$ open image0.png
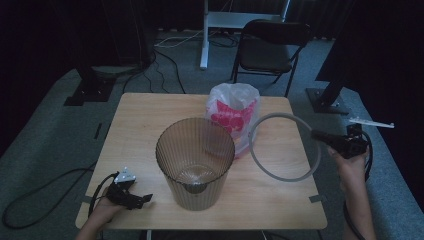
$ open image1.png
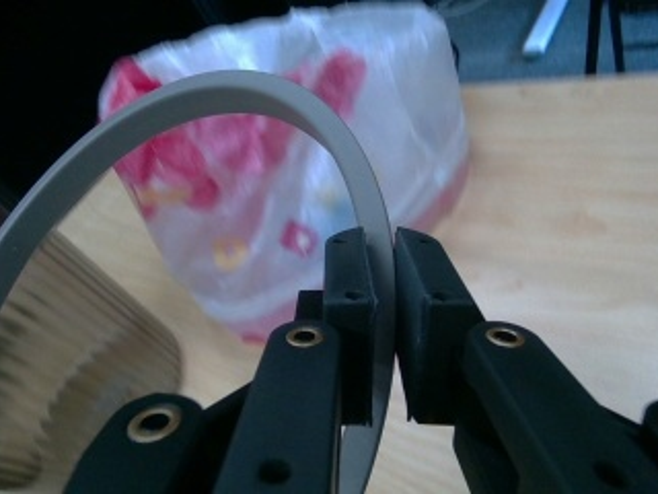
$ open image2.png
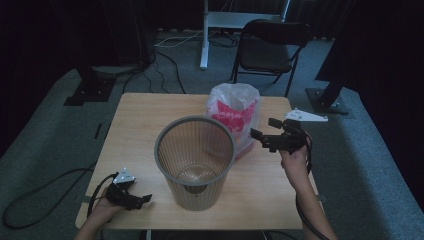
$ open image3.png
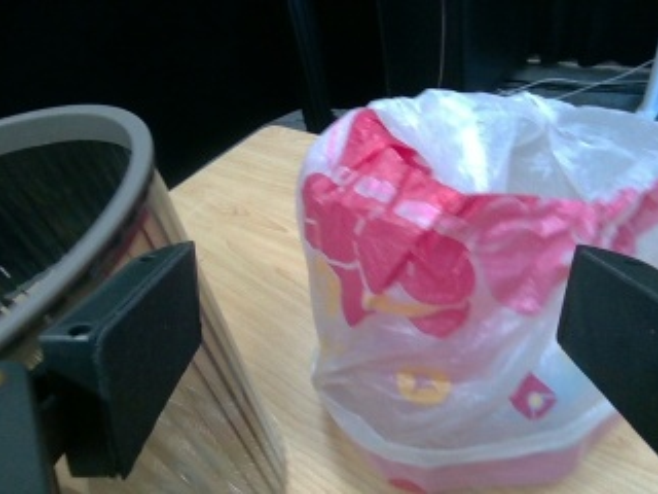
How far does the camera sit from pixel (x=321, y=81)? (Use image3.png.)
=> 1.610 m
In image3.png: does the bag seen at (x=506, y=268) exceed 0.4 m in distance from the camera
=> nope
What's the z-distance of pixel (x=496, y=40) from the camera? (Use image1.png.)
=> 1.620 m
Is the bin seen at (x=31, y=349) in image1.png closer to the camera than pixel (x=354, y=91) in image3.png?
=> yep
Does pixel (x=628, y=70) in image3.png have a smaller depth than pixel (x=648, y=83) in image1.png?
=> nope
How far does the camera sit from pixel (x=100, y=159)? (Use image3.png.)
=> 0.233 m
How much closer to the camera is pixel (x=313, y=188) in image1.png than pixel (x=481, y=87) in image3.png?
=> 1.386 m
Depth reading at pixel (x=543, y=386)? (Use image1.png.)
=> 0.061 m
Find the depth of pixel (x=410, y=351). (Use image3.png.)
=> 0.236 m
